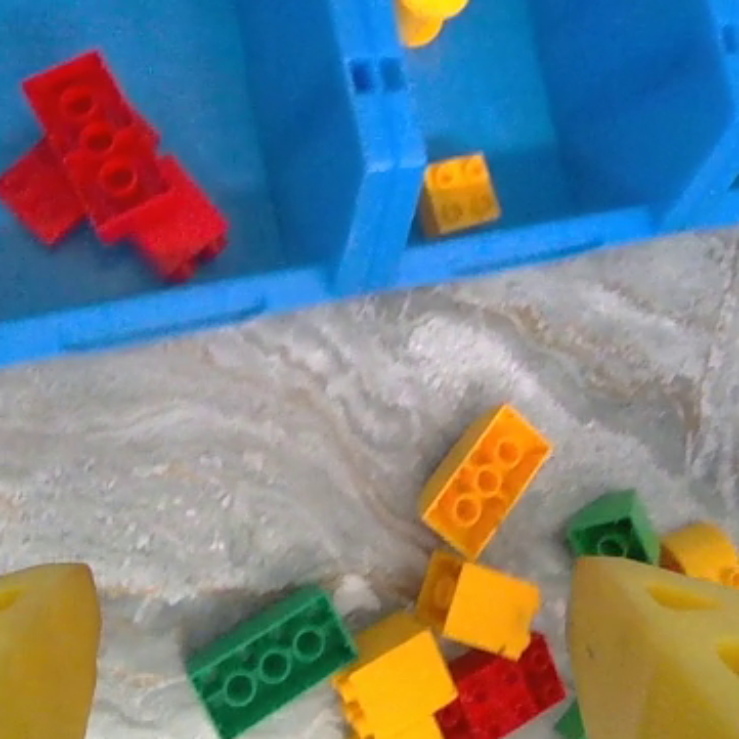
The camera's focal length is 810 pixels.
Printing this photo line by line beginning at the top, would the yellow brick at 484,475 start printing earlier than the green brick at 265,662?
yes

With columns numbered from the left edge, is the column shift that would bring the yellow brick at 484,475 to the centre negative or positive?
negative

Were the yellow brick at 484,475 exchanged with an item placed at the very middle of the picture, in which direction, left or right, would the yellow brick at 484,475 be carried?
left

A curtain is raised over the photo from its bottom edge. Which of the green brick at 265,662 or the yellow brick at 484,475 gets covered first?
the green brick

